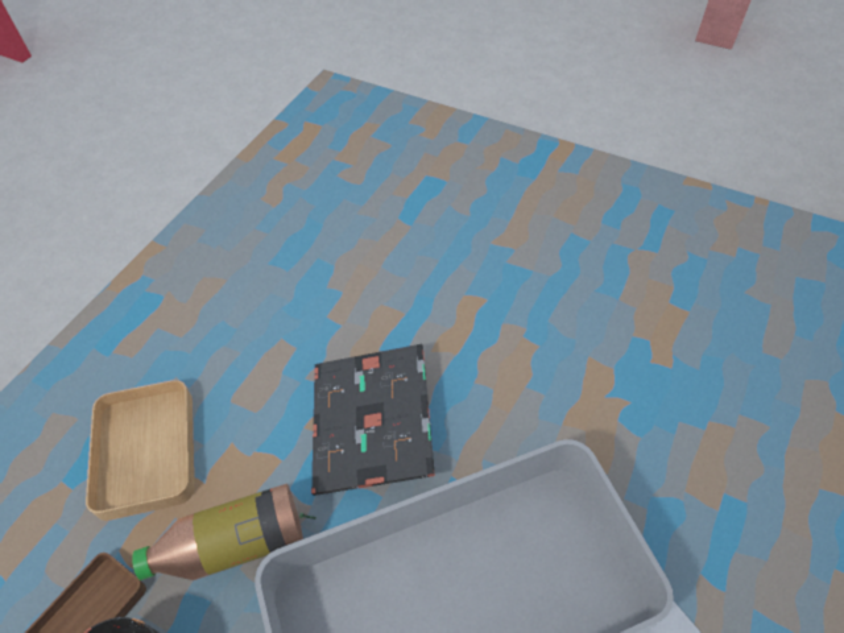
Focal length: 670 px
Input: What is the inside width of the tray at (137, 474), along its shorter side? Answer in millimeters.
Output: 105
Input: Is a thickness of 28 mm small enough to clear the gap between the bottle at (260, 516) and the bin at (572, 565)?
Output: No
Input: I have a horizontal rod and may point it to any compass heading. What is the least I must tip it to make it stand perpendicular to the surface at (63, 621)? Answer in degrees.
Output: 90
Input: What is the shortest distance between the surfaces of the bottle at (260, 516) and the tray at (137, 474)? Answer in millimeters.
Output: 34
